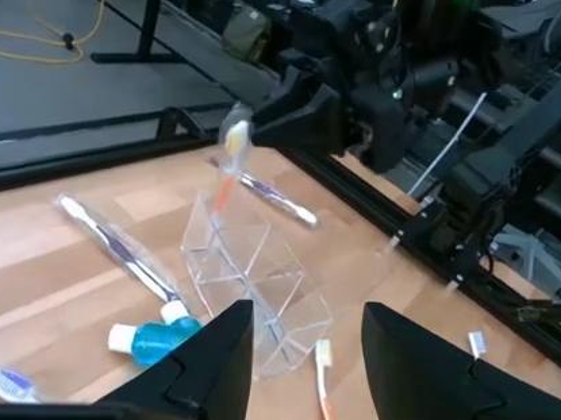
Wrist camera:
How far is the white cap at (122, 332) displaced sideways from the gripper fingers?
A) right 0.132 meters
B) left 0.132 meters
B) left 0.132 meters
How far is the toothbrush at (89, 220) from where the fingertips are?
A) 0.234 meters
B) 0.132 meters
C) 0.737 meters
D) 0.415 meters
D) 0.415 meters
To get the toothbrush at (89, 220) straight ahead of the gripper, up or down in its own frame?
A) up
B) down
B) down
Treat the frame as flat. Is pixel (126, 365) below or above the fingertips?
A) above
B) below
B) below
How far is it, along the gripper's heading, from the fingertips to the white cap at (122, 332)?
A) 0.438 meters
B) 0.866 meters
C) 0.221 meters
C) 0.221 meters
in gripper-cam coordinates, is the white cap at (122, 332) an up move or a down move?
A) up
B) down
B) down
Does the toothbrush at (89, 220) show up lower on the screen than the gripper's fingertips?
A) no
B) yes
A) no
